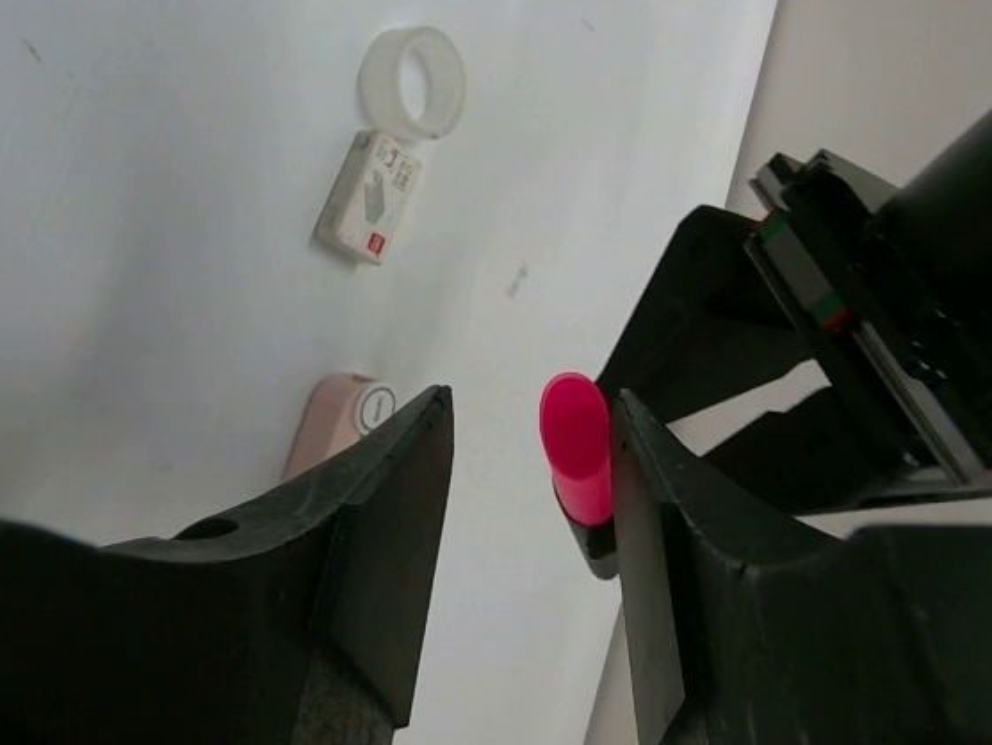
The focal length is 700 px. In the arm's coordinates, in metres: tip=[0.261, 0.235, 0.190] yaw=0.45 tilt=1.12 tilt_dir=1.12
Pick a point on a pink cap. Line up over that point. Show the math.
Pink cap: pixel (576, 446)
Where the gripper would land: (107, 293)
Gap right in the picture ≈ 0.011 m
Gap up in the picture ≈ -0.014 m
Picture right, in the arm's axes = (cos(yaw), sin(yaw)) = (cos(0.45), sin(0.45)) = (0.900, 0.435)
Picture up, in the arm's axes = (-sin(yaw), cos(yaw)) = (-0.435, 0.900)
Move = gap right * picture right + gap up * picture up = 0.011 * (0.900, 0.435) + (-0.014) * (-0.435, 0.900) = (0.016, -0.008) m
Goal = tip + move = (0.261, 0.235) + (0.016, -0.008) = (0.277, 0.227) m
Distance to move = sqrt(0.016^2 + (-0.008)^2) = 0.018 m
Lined up before moving (within 0.02 m)? 0.018 < 0.02, so yes
